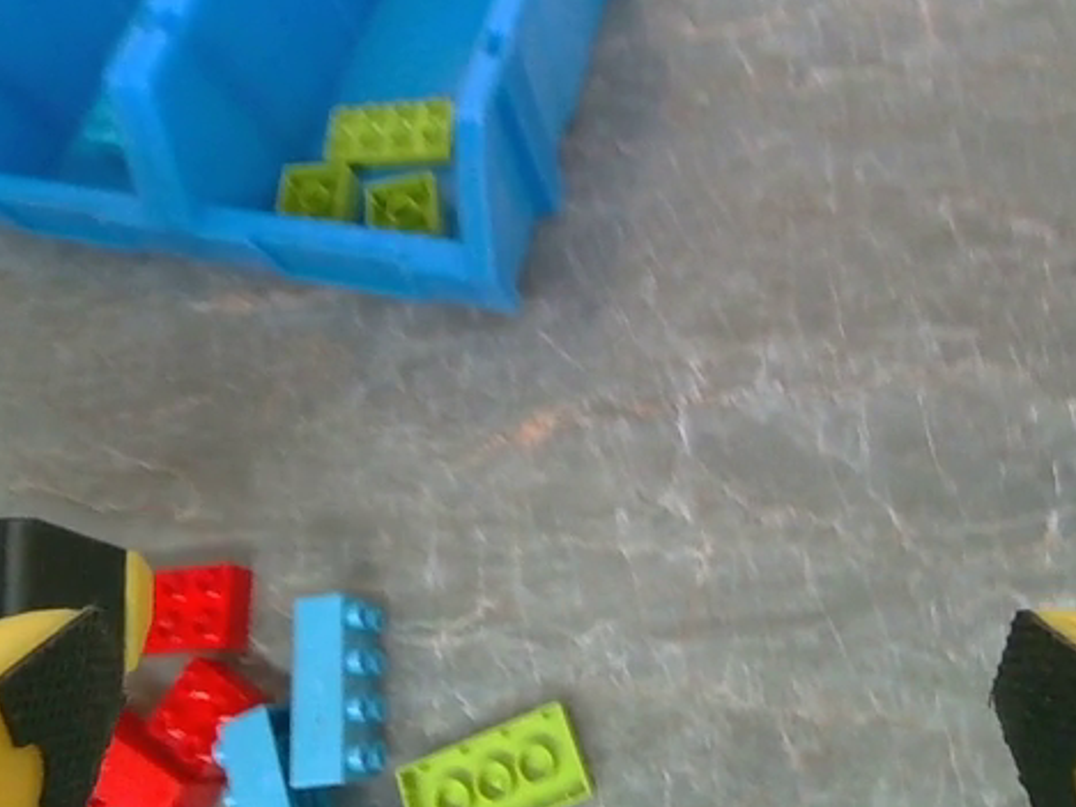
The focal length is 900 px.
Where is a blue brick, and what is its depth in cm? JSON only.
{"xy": [336, 626], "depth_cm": 32.6}
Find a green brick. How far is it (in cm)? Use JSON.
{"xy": [493, 782], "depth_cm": 31.5}
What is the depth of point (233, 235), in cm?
38.0
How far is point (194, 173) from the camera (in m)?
0.380
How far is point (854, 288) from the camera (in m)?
0.372
